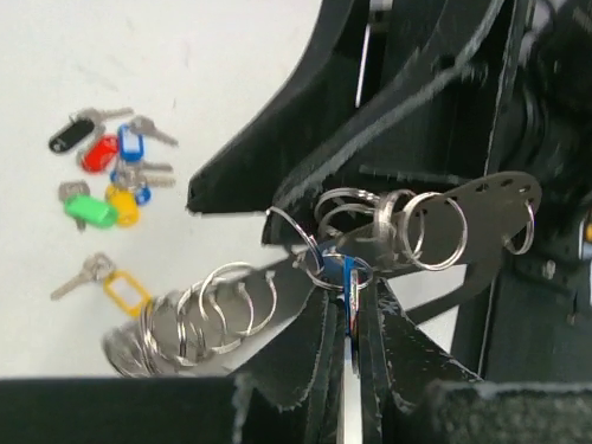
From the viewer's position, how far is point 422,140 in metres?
0.18

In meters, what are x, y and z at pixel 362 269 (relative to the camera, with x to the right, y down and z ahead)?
(0.019, 0.013, 0.142)

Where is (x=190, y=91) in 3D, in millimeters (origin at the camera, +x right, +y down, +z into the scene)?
(-114, -143, 584)

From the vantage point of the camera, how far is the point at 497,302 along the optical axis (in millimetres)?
481

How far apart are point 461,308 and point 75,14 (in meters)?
0.54

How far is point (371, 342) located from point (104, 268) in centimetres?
41.1

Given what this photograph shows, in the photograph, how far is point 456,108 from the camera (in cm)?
18.5

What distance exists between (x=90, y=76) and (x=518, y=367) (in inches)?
20.73

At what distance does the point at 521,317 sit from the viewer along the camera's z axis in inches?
18.65

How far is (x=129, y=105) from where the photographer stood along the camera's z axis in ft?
1.84

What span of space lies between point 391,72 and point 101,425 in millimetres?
201

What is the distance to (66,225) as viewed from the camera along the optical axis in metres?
0.48

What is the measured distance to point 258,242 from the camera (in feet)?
1.61

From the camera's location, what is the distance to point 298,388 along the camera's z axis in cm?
7.0

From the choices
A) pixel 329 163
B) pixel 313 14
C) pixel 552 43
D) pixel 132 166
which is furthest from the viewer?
pixel 313 14

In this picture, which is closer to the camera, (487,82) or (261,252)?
(487,82)

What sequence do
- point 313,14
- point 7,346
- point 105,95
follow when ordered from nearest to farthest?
point 7,346, point 105,95, point 313,14

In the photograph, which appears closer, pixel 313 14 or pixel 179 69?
pixel 179 69

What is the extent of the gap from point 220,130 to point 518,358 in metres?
0.38

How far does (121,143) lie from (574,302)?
480 mm

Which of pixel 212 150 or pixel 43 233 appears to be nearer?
pixel 43 233

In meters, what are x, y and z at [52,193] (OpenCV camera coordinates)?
(-0.219, -0.026, 0.498)

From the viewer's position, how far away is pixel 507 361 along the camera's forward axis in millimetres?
449
